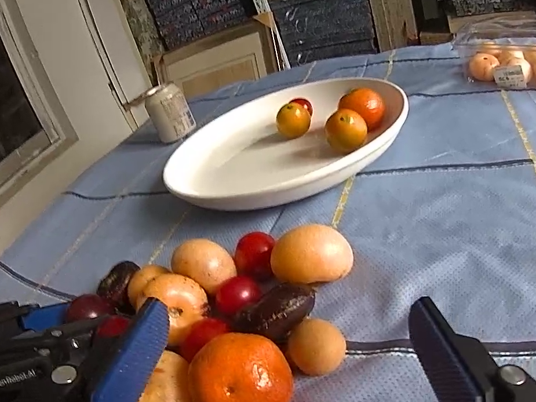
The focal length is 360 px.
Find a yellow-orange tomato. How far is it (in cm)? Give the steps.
Position in the image: (346, 130)
Edges: (329, 142), (363, 118)
Size in the image = sqrt((363 - 329)**2 + (142 - 118)**2) = 42 px
True size ~ 3.8 cm
Distance from the camera = focal length * true size / size in the image = 360 * 3.8 / 42 = 32.6 cm
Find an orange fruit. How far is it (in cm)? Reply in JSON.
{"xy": [240, 375], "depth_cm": 13.8}
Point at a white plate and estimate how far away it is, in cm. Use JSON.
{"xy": [236, 164], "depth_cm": 38.7}
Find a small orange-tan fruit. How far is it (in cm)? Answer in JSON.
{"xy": [317, 347], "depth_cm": 16.0}
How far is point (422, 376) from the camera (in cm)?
14.8
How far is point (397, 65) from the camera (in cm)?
51.8
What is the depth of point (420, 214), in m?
0.238
